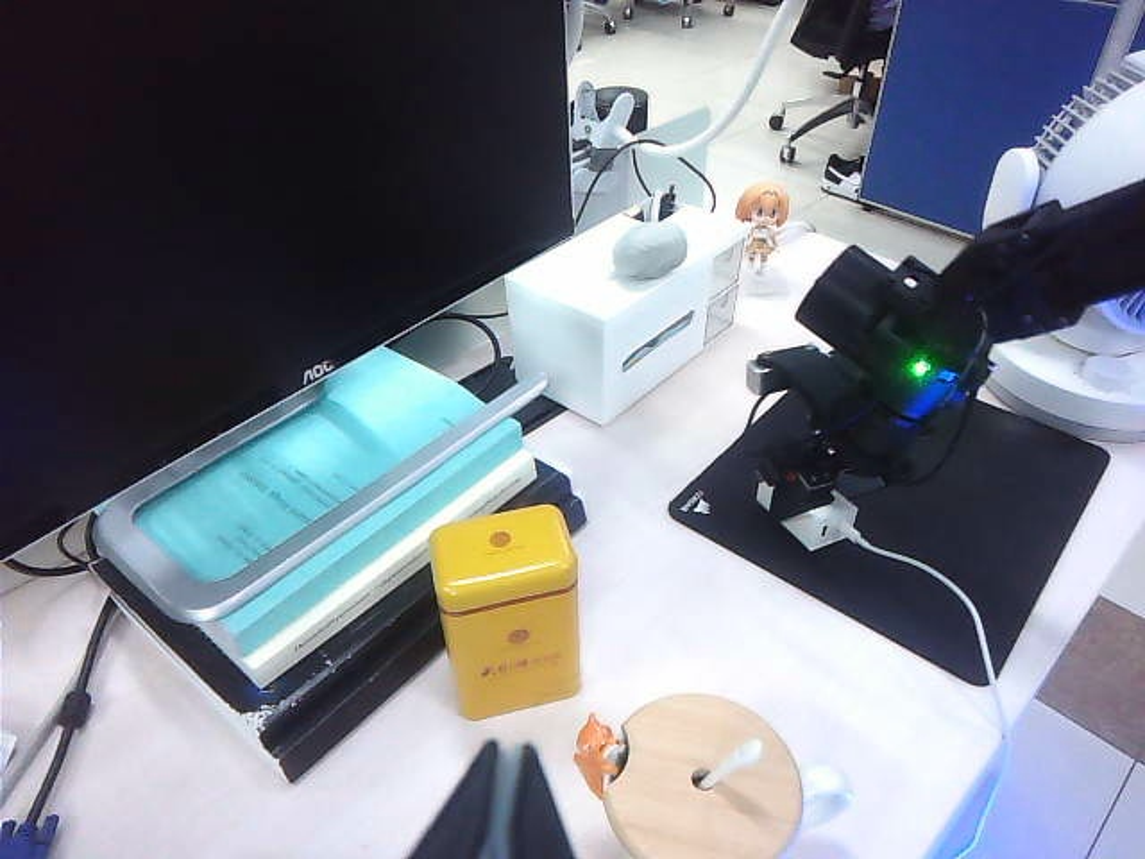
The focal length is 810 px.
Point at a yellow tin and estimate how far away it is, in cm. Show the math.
Pixel: (507, 564)
Edge pixels: (442, 626), (577, 598)
Size in the image = √((577 - 442)² + (626 - 598)²) = 138 px
Physical size ≈ 8.2 cm
Distance from the camera = focal length · physical size / size in the image = 810 · 8.2 / 138 = 48.1 cm
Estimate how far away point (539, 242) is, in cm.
65.9
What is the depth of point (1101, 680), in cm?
140.2
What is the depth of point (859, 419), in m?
0.56
